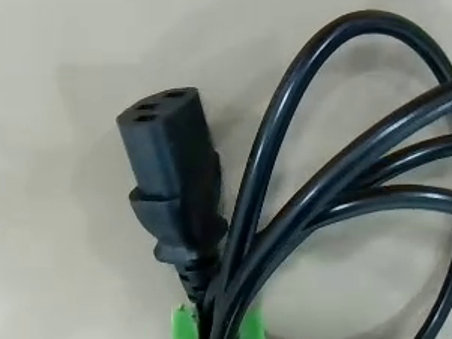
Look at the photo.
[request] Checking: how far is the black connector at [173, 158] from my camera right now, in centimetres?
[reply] approx. 12.0 centimetres
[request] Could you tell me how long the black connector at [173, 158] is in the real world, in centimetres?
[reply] approx. 5.4 centimetres
